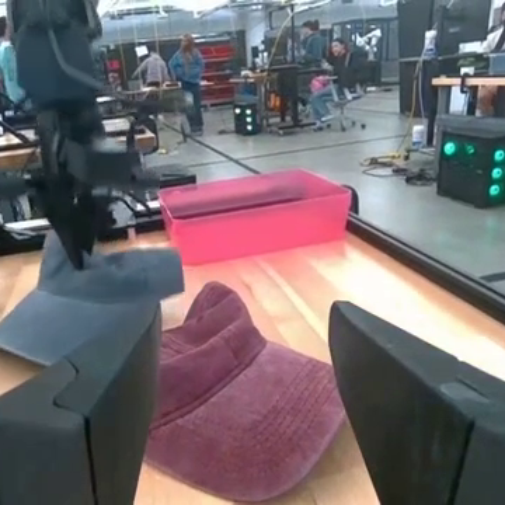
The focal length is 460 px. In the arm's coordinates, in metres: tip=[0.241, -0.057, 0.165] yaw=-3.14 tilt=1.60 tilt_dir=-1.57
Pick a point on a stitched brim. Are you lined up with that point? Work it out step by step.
Stitched brim: pixel (243, 448)
Spot straight below the gripper: below the image
Offset right in the image ≈ -0.001 m
Offset up in the image ≈ 0.131 m
Image right, in the arm's axes = (cos(yaw), sin(yaw)) = (cos(-3.14), sin(-3.14)) = (-1.000, -0.002)
Image up, in the arm's axes = (-sin(yaw), cos(yaw)) = (0.002, -1.000)
Move = offset right × image right + offset up × image up = -0.001 × (-1.000, -0.002) + 0.131 × (0.002, -1.000) = (0.001, -0.131) m
Goal = tip + move = (0.241, -0.057) + (0.001, -0.131) = (0.242, -0.188) m
Distance to move = √(0.001² + (-0.131)²) = 0.131 m
Lined up (within 0.02 m)? 0.131 ≥ 0.02, so no
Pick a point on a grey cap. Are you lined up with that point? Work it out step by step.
Grey cap: pixel (90, 302)
Spot straight below the gripper: below the image
Offset right in the image ≈ -0.141 m
Offset up in the image ≈ 0.327 m
Image right, in the arm's axes = (cos(yaw), sin(yaw)) = (cos(-3.14), sin(-3.14)) = (-1.000, -0.002)
Image up, in the arm's axes = (-sin(yaw), cos(yaw)) = (0.002, -1.000)
Move = offset right × image right + offset up × image up = -0.141 × (-1.000, -0.002) + 0.327 × (0.002, -1.000) = (0.142, -0.327) m
Goal = tip + move = (0.241, -0.057) + (0.142, -0.327) = (0.383, -0.384) m
Distance to move = √(0.142² + (-0.327)²) = 0.357 m
Lined up (within 0.02 m)? 0.357 ≥ 0.02, so no
